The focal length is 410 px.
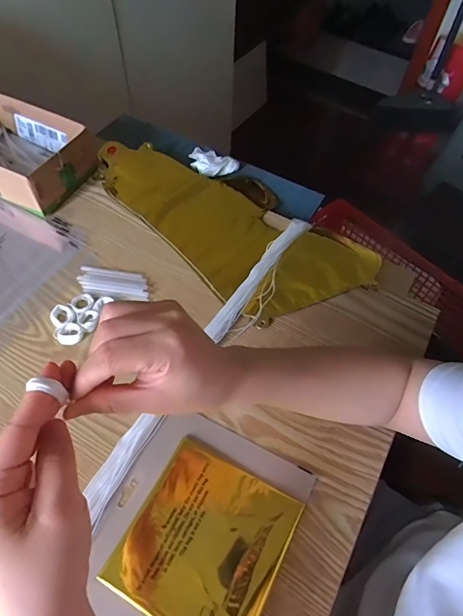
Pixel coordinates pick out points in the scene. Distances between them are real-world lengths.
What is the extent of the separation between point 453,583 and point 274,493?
6.26 inches

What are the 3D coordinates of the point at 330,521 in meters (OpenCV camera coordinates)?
(0.093, 0.199, 0.381)

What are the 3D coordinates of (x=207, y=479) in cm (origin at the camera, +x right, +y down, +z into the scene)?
(-2.3, 16.6, 39.3)

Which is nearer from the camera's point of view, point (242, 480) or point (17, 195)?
point (242, 480)

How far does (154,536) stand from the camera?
0.36 metres

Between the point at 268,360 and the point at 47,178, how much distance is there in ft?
1.43

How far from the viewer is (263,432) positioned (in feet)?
1.40

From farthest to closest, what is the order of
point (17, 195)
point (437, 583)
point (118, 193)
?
1. point (118, 193)
2. point (17, 195)
3. point (437, 583)

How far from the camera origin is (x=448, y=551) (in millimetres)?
286

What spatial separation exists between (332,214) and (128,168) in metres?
0.60

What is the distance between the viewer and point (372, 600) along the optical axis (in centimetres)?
42.7

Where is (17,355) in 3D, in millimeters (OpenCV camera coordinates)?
(-242, 53, 461)

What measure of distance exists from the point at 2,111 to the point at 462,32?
2.53m

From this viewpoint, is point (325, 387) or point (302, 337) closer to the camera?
point (325, 387)

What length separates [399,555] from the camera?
469 millimetres

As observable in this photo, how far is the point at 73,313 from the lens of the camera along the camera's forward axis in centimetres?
48.5

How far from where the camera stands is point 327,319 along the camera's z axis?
0.51m

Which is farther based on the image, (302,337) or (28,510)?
(302,337)

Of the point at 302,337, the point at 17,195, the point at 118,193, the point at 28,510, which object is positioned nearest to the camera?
the point at 28,510

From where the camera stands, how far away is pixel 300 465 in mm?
407

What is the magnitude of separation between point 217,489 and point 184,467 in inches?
1.49

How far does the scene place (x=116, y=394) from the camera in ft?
0.80

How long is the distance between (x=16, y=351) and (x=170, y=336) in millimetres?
314
